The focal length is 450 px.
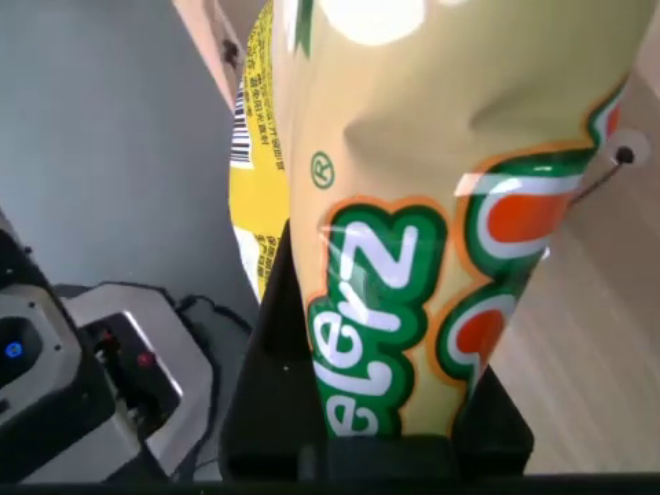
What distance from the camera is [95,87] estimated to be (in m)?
1.320

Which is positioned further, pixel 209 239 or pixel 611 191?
pixel 209 239

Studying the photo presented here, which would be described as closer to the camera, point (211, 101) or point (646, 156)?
point (646, 156)

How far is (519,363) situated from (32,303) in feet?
1.961

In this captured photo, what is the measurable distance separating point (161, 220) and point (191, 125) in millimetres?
302

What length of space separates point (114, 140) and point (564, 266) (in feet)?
3.987

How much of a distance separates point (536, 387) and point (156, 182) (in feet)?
3.587

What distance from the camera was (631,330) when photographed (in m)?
0.581

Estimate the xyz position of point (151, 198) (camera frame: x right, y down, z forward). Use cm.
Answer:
(-51.4, -14.1, 125.5)

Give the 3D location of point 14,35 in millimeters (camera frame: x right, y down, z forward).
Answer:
(-1001, -675, 1341)

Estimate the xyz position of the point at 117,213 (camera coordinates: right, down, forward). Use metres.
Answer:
(-0.608, -0.097, 1.238)

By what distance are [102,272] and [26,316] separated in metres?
0.753

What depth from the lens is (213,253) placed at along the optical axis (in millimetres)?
1236

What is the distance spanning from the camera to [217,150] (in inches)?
51.07

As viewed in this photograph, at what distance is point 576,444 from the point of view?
0.555 metres

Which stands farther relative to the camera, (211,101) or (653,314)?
(211,101)

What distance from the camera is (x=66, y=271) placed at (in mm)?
1194

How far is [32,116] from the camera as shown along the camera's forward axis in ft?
4.205

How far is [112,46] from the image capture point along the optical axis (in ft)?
4.445

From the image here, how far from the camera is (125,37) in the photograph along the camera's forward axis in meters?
1.364

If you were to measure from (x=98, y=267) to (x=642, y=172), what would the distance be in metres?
1.219
